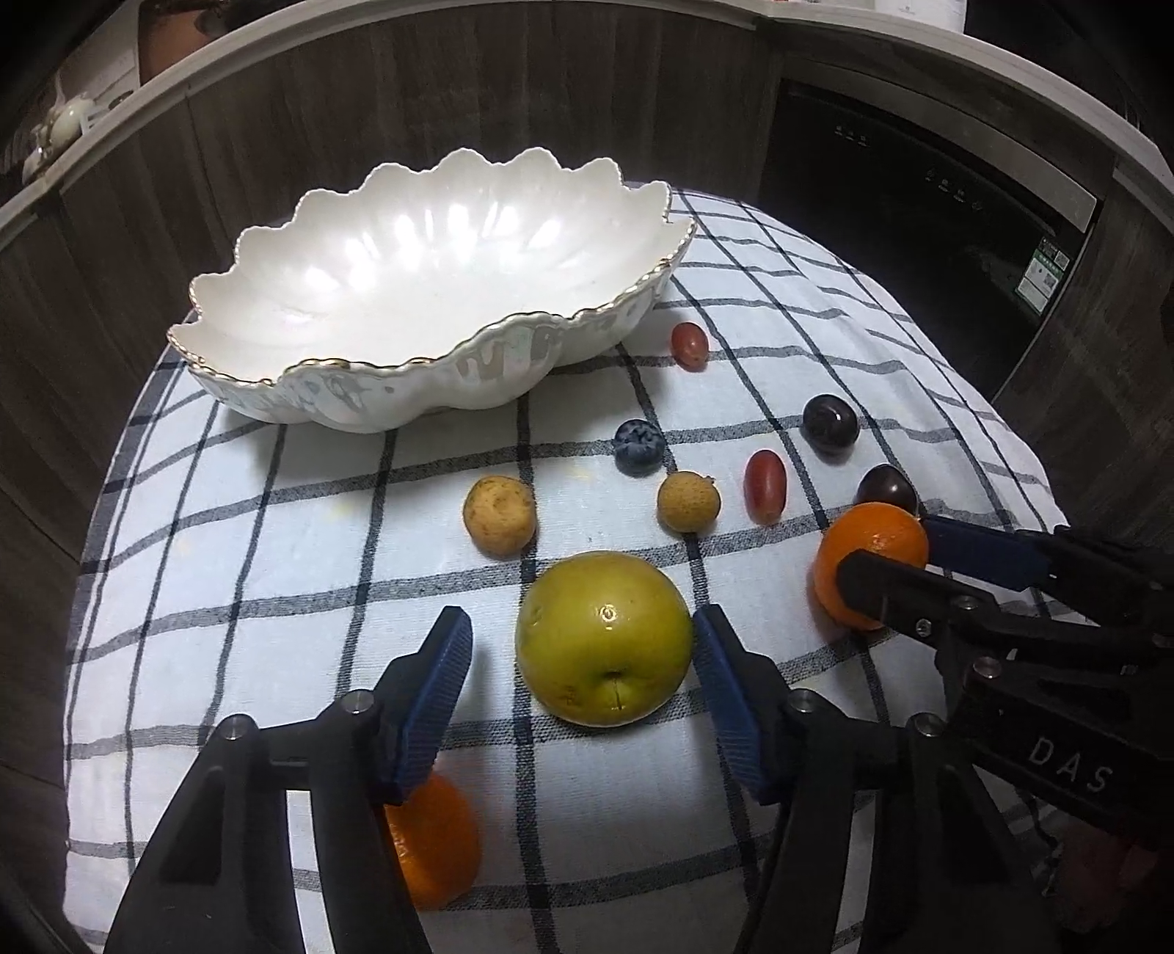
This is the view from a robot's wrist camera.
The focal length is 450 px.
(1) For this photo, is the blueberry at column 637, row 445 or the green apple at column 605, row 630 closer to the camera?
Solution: The green apple.
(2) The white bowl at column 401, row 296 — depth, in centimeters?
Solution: It's roughly 24.8 centimeters from the lens.
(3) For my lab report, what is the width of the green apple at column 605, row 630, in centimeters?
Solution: Looks like 4.2 centimeters.
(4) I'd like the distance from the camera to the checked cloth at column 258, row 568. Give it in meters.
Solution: It's 0.149 meters away.
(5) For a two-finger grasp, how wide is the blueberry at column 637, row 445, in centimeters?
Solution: That'd be about 2.1 centimeters.
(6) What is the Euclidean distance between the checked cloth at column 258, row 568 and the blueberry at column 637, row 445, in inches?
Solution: About 6.4 inches.
